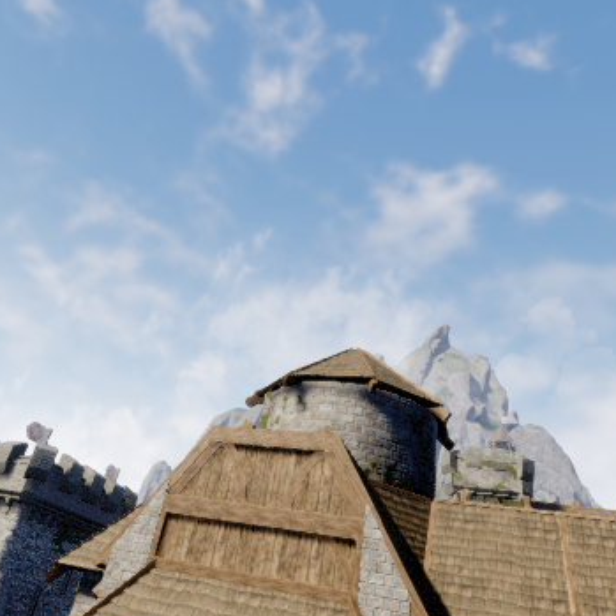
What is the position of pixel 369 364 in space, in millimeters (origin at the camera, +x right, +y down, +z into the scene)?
(1863, 1932, 18141)

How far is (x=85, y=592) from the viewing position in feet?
49.7

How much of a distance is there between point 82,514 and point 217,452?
30757mm

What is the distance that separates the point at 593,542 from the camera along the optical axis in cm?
1377

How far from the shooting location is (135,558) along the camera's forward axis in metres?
12.1

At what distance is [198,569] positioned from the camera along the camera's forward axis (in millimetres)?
11634

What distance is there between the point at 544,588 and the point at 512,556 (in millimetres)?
934

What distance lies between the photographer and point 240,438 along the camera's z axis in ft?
42.3

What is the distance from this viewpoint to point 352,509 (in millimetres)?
11512

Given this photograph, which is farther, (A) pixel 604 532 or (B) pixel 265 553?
(A) pixel 604 532

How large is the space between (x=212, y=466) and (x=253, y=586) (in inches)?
105

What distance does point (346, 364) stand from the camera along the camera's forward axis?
17.9 meters

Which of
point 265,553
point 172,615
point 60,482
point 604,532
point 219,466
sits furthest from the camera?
point 60,482

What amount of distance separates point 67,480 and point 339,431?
2755 cm

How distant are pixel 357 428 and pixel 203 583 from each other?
607 cm

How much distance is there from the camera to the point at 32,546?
34.9 meters

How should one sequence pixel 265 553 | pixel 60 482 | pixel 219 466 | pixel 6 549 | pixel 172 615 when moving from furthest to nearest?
pixel 60 482
pixel 6 549
pixel 219 466
pixel 265 553
pixel 172 615

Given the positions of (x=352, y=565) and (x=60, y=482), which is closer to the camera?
(x=352, y=565)

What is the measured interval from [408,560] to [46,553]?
31.2m

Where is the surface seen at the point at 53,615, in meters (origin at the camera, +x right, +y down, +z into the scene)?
(-16.56, 20.13, 36.74)

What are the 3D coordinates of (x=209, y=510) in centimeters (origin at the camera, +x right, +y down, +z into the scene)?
(-216, 443, 1222)

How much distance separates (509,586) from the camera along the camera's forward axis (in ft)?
42.7

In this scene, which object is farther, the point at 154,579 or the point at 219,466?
the point at 219,466
